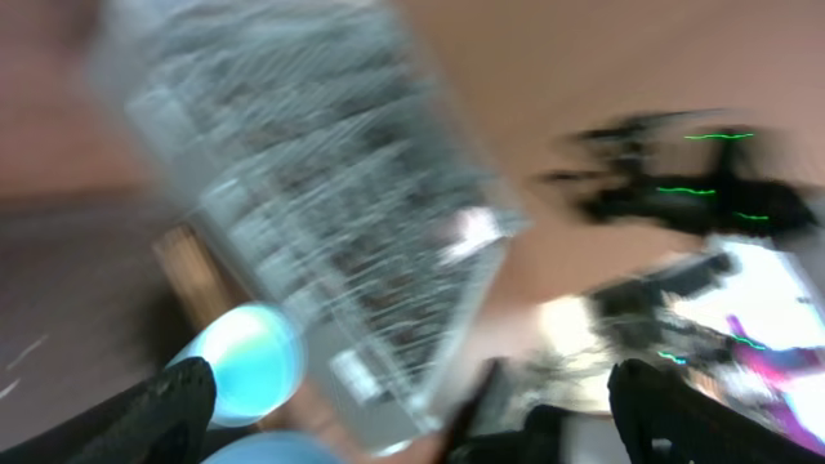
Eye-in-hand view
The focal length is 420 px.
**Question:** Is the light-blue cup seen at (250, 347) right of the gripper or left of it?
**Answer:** Left!

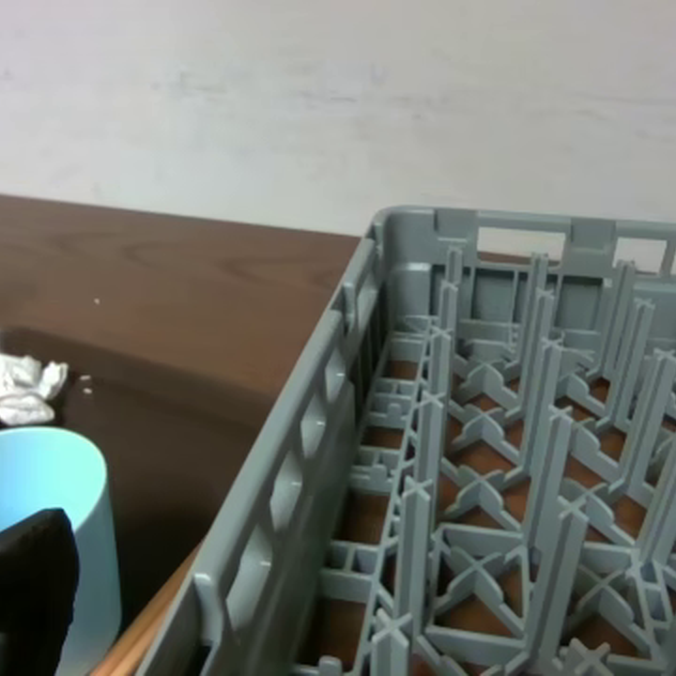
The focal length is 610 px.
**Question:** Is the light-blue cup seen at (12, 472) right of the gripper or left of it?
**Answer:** Left!

